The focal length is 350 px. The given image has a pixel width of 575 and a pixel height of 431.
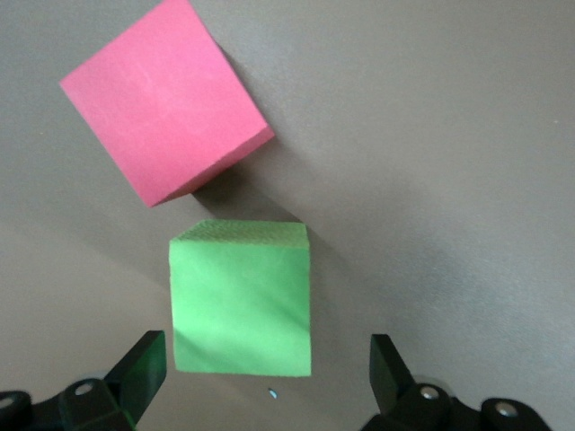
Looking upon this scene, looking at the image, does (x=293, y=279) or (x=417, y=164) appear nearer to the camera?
(x=293, y=279)

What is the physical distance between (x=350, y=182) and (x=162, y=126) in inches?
4.20

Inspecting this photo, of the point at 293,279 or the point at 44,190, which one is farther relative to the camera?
the point at 44,190

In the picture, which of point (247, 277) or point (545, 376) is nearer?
point (247, 277)

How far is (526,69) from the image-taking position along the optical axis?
186mm

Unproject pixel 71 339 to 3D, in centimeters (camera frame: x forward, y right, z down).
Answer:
(21.9, -13.9, 7.6)

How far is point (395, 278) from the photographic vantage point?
0.680ft

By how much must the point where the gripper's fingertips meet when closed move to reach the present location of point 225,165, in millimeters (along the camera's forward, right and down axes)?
(9, -22, -89)

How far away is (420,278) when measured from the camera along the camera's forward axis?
0.679 ft

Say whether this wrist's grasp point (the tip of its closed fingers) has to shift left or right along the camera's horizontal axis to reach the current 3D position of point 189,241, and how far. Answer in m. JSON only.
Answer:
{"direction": "left", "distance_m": 0.032}

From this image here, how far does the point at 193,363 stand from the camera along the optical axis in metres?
0.15

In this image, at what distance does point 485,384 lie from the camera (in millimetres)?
217

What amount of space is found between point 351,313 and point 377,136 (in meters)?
0.11

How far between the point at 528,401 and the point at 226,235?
8.59 inches

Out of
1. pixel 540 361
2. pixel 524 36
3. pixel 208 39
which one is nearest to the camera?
pixel 208 39

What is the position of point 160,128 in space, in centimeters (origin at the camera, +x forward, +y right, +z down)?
(13.4, -5.0, -3.5)

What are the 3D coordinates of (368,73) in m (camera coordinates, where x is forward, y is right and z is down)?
(0.188, 0.043, -0.079)

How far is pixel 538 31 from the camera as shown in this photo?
0.600ft

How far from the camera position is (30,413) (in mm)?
99

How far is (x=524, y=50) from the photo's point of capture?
0.605 ft

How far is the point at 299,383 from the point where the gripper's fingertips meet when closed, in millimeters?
72

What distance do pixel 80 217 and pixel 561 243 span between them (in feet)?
0.93

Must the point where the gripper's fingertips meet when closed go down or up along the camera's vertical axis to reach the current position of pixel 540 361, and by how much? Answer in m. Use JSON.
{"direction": "down", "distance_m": 0.026}

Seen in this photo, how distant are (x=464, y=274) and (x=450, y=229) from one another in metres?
0.03

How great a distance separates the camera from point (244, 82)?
0.19 metres

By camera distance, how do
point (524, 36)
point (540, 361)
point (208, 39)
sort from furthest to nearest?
point (540, 361)
point (524, 36)
point (208, 39)

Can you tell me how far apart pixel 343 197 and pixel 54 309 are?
0.628ft
